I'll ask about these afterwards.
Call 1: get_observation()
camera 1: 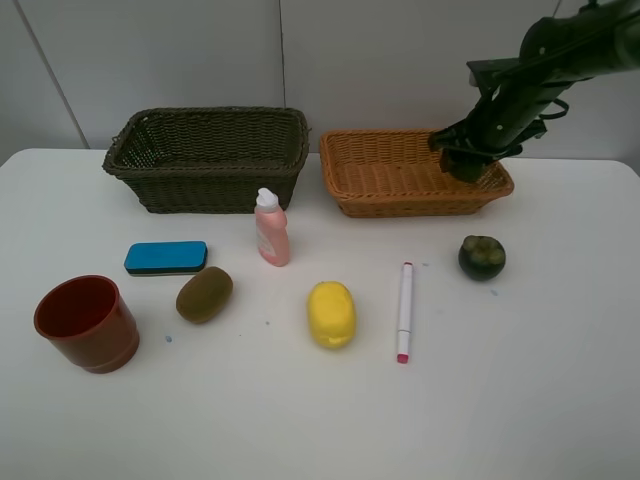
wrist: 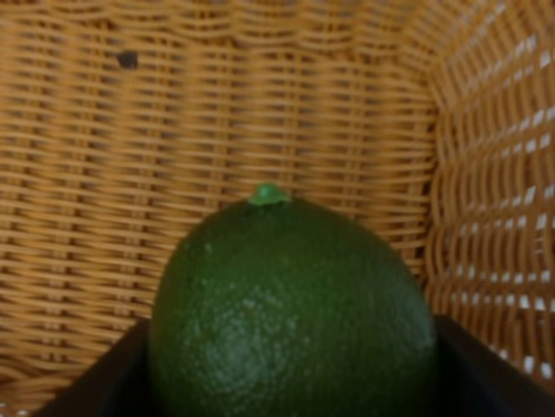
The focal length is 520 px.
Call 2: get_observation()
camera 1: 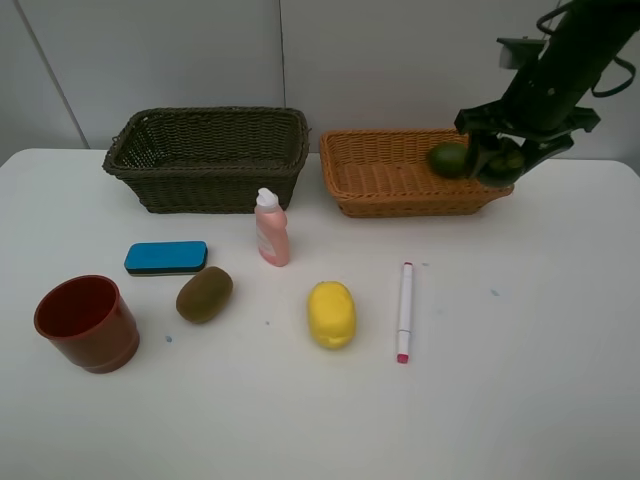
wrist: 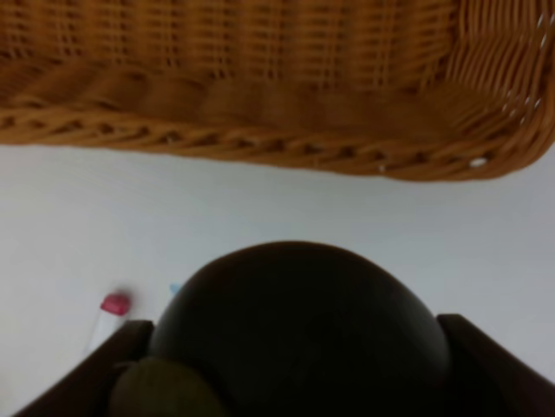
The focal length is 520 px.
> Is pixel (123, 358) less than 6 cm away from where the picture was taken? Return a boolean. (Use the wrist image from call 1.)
False
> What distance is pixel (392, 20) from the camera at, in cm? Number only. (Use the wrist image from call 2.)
24.6
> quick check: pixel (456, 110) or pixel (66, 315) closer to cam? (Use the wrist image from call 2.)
pixel (456, 110)
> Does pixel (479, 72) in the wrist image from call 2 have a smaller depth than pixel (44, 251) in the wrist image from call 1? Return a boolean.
False
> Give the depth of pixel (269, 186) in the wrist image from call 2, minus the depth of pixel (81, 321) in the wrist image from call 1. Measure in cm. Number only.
7.3
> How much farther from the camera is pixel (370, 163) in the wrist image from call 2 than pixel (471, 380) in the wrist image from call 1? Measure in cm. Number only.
9.7
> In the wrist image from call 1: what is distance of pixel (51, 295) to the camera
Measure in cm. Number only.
19.6
